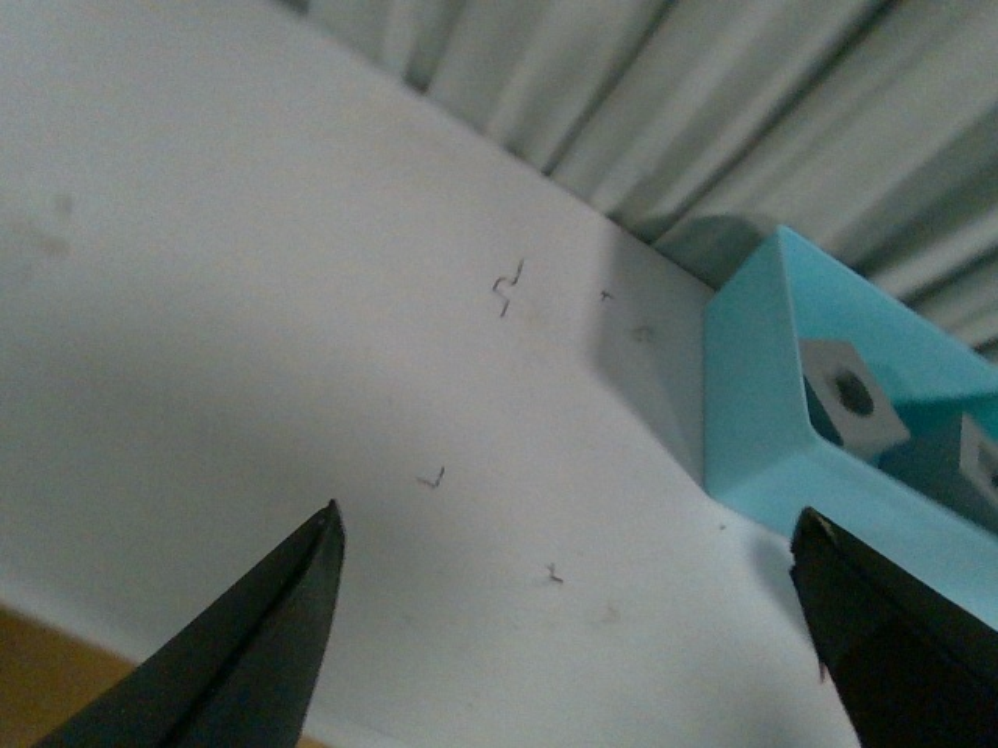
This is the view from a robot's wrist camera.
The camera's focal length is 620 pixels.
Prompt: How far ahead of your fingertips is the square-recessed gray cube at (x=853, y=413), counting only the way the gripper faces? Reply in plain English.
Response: About 0.301 metres, forward only.

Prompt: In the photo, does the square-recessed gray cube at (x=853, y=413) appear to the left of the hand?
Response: no

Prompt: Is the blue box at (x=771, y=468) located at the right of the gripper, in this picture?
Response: yes

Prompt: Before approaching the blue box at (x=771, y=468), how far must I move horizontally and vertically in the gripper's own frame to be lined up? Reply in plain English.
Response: The alignment correction needed for the blue box at (x=771, y=468) in the tool frame is 0.172 metres to the right and 0.185 metres down.

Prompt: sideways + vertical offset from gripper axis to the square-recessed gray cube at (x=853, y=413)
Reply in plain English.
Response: It's 0.250 metres to the right and 0.175 metres down in the gripper's frame.

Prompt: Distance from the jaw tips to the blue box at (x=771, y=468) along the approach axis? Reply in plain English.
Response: 0.250 metres in the pointing direction.

